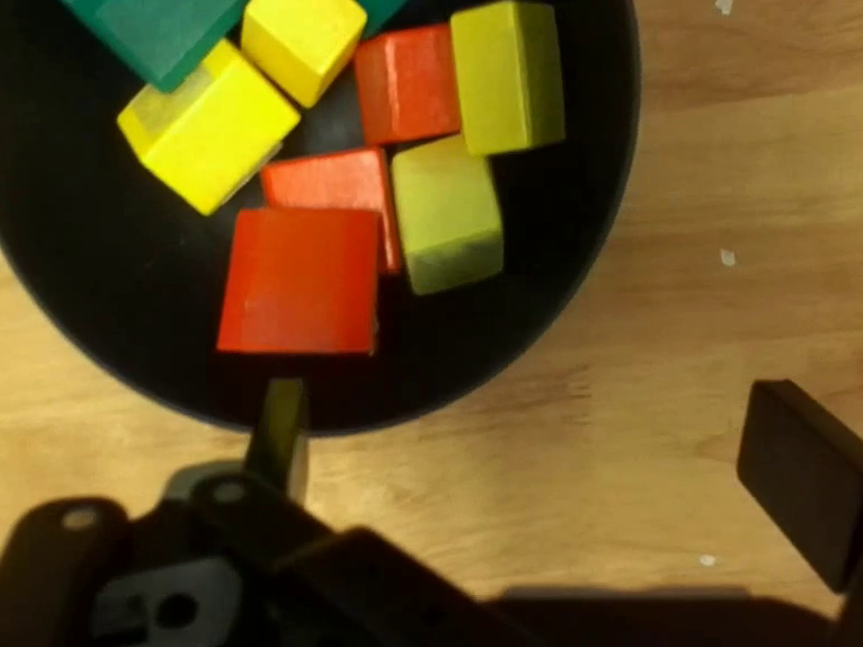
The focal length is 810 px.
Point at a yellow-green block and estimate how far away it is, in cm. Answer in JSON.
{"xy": [507, 76], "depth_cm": 21.0}
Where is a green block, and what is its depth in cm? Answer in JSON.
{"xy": [174, 10], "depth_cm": 21.7}
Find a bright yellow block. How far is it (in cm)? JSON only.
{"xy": [304, 28], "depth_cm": 22.2}
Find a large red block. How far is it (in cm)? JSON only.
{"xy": [300, 282], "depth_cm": 22.0}
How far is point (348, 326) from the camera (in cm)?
21.4
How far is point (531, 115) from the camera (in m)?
0.212
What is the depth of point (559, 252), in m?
0.216
